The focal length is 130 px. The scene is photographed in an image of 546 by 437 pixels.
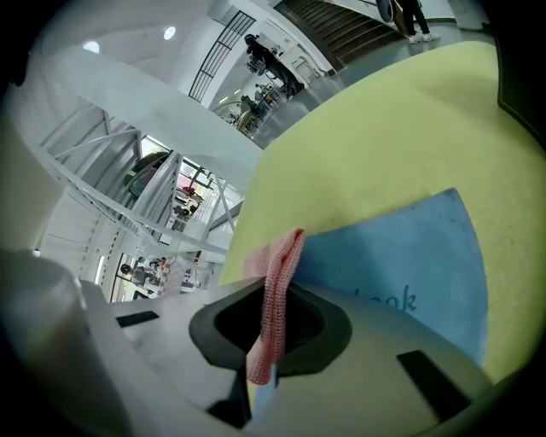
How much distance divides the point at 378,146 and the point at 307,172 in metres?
0.084

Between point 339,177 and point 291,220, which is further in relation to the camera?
point 291,220

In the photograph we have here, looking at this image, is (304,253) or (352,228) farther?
(304,253)

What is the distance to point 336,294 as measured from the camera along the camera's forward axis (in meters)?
0.073

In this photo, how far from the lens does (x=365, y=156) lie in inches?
3.94

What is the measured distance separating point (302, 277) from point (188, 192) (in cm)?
506.1

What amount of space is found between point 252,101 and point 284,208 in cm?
520.1

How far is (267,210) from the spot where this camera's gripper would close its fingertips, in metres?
0.103

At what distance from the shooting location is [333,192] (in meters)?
0.115

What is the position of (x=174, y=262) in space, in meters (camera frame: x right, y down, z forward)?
(-1.516, 0.717, 1.633)

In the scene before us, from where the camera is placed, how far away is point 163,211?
120.7cm

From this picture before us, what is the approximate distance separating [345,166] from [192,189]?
4.870m

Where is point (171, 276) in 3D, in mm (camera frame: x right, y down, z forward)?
(-1598, 944, 1598)

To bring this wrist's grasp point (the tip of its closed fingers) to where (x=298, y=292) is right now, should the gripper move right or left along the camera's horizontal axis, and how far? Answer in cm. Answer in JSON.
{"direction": "right", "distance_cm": 2.3}

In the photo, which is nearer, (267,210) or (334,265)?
(334,265)

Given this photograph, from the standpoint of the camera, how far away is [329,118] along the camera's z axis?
6.44 inches

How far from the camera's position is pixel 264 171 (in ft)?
0.847

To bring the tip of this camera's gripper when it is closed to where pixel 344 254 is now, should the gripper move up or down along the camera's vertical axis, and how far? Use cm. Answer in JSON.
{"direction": "up", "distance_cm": 2.7}

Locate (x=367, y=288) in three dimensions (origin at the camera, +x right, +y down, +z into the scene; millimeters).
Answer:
(53, 41, 58)

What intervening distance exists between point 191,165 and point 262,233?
16.436 ft

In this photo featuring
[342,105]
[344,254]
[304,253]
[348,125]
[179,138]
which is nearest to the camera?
[344,254]

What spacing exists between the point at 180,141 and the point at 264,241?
30.11 inches

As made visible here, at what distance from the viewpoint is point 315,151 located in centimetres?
16.0

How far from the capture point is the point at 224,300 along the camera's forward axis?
2.59 inches

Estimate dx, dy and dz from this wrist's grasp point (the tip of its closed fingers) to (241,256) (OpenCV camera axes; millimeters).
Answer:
(-41, 9, 83)

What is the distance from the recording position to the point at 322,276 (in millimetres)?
82

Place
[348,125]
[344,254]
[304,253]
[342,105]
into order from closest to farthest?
[344,254] → [304,253] → [348,125] → [342,105]
